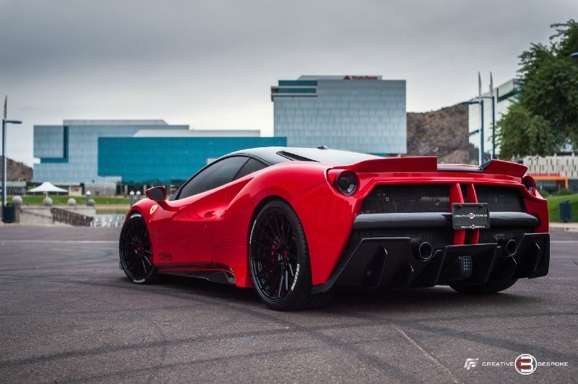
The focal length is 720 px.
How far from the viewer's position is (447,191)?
4688 millimetres

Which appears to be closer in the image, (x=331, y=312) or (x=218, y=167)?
(x=331, y=312)

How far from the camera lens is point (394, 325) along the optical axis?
13.9 feet

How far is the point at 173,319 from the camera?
459 centimetres

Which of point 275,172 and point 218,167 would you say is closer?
point 275,172

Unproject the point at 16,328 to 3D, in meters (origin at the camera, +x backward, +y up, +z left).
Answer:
(-4.31, -0.82, 1.64)

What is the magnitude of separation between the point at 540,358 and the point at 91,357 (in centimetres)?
211

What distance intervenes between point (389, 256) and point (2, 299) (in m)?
3.29

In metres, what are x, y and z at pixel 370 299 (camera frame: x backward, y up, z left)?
(-5.35, -0.81, -0.61)

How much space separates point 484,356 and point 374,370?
59 cm

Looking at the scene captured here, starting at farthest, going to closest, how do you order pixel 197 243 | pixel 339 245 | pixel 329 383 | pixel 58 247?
pixel 58 247
pixel 197 243
pixel 339 245
pixel 329 383

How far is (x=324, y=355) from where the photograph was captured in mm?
3418

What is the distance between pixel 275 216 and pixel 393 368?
1.88m

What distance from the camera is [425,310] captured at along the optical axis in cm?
482

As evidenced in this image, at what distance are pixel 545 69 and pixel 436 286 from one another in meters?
23.0

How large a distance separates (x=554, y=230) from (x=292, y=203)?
67.4ft

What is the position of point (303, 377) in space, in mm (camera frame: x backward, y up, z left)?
(-2998, -779, -59)

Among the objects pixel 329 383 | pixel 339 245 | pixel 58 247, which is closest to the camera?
pixel 329 383

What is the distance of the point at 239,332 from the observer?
4066mm

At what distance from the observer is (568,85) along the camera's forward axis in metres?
26.7

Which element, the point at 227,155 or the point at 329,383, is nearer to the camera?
the point at 329,383

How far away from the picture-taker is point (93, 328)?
4273 millimetres

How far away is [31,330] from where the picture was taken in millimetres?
4254
